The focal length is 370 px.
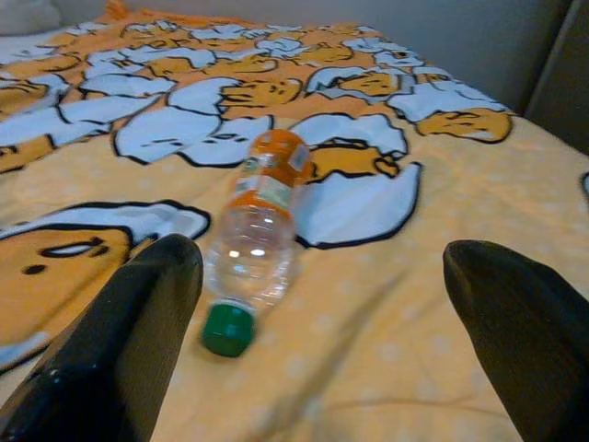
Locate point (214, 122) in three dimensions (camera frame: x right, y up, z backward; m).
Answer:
(-0.091, 0.110, -0.426)

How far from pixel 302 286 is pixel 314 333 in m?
0.032

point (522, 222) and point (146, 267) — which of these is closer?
point (146, 267)

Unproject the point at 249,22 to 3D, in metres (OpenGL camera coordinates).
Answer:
(-0.131, 0.579, -1.092)

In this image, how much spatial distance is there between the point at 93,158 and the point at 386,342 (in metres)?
0.315

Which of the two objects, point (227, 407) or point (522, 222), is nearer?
point (227, 407)

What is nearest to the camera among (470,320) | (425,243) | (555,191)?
(470,320)

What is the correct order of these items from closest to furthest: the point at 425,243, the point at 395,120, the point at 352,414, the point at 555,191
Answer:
the point at 352,414
the point at 425,243
the point at 555,191
the point at 395,120

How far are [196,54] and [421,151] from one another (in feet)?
1.747

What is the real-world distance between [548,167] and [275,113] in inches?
11.37

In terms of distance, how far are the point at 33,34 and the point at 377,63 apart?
87.6 cm

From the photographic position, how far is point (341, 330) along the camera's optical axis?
0.665 ft

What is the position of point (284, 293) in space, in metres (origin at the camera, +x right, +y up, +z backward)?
(-0.006, -0.044, -0.220)

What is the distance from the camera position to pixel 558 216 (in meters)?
0.284

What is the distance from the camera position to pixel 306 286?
0.224 metres

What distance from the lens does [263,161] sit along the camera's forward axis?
0.280m

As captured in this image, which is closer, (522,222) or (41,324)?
(41,324)

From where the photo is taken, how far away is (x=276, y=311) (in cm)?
21.1

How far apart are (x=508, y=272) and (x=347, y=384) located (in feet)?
0.415

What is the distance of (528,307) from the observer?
0.230 feet

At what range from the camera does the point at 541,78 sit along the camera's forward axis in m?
1.171

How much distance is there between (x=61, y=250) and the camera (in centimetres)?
24.6

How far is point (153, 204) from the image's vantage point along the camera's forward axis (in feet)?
0.953
